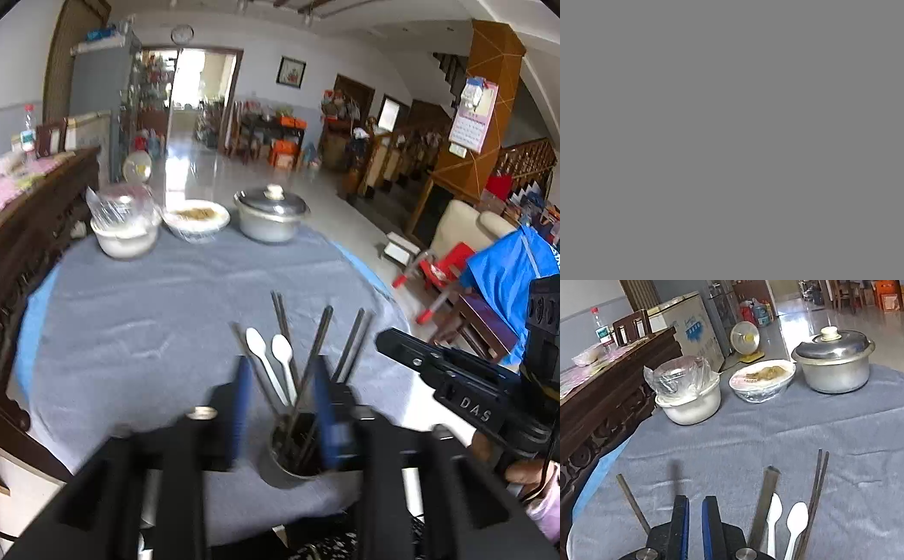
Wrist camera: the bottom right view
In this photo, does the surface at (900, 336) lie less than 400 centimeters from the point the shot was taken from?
yep
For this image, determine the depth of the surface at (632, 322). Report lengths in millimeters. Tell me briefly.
From the viewpoint of this photo, the surface at (632, 322) is 1511 millimeters away.
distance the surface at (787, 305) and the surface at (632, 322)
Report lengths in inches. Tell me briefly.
Straight-line distance, the surface at (787, 305) to the surface at (632, 322): 153.4 inches.
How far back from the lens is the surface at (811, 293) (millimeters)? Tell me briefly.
The z-distance from the camera to the surface at (811, 293) is 4433 millimeters.
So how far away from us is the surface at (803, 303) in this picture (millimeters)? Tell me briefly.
The distance from the camera to the surface at (803, 303) is 4601 millimeters.
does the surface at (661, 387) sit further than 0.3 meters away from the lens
yep
